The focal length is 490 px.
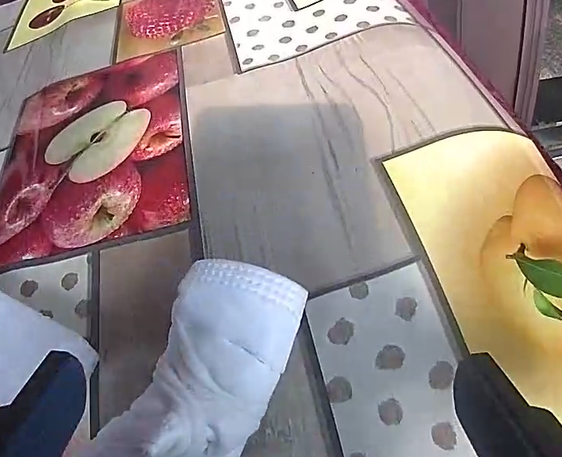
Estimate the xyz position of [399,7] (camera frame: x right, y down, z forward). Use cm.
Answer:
(8.0, -14.7, 29.8)

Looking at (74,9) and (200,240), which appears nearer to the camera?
(200,240)

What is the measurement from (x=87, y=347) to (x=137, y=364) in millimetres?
21

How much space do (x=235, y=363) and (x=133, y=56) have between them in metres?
0.256

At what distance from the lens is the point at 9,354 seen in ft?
0.540

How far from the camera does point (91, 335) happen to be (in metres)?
0.192

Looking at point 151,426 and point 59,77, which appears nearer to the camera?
point 151,426

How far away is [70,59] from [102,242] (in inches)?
7.75

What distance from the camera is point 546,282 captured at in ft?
0.517

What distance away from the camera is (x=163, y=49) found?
319mm

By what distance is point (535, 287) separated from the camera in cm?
15.8

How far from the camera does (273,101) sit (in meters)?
0.260

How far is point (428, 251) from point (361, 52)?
138mm

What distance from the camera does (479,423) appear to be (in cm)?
9.4

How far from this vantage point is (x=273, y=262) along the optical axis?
19.7 centimetres

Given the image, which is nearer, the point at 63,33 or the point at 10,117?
the point at 10,117

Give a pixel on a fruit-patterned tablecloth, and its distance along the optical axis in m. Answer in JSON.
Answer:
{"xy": [338, 159], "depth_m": 0.222}

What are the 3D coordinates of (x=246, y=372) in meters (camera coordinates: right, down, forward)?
(-0.010, 0.044, 0.145)
